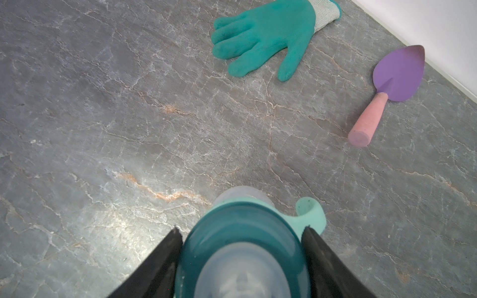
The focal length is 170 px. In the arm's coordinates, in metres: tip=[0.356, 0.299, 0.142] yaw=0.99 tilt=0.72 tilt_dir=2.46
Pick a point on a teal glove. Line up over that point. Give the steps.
Teal glove: at (263, 38)
Going straight down, the gripper lands at: (232, 212)
Gap right in the picture ≈ 0.043 m
Gap up in the picture ≈ 0.234 m
Picture right, in the arm's axes = (cos(yaw), sin(yaw)) = (cos(0.99), sin(0.99)) = (0.549, 0.836)
Picture up, in the arm's axes = (-sin(yaw), cos(yaw)) = (-0.836, 0.549)
Move = gap right × picture right + gap up × picture up = 0.043 × (0.549, 0.836) + 0.234 × (-0.836, 0.549) = (-0.172, 0.164) m
Target = tip + move = (0.356, 0.299) + (-0.172, 0.164) = (0.184, 0.463) m
Distance to move = √((-0.172)² + 0.164²) = 0.238 m
Already lined up (within 0.02 m)? 0.238 ≥ 0.02, so no
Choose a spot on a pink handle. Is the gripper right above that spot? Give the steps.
Pink handle: at (369, 120)
Going straight down, the gripper lands at: (232, 212)
Gap right in the picture ≈ 0.181 m
Gap up in the picture ≈ 0.111 m
Picture right, in the arm's axes = (cos(yaw), sin(yaw)) = (cos(0.99), sin(0.99)) = (0.549, 0.836)
Picture up, in the arm's axes = (-sin(yaw), cos(yaw)) = (-0.836, 0.549)
Move = gap right × picture right + gap up × picture up = 0.181 × (0.549, 0.836) + 0.111 × (-0.836, 0.549) = (0.007, 0.212) m
Target = tip + move = (0.356, 0.299) + (0.007, 0.212) = (0.363, 0.511) m
Distance to move = √(0.007² + 0.212²) = 0.212 m
Lined up (within 0.02 m)? 0.212 ≥ 0.02, so no
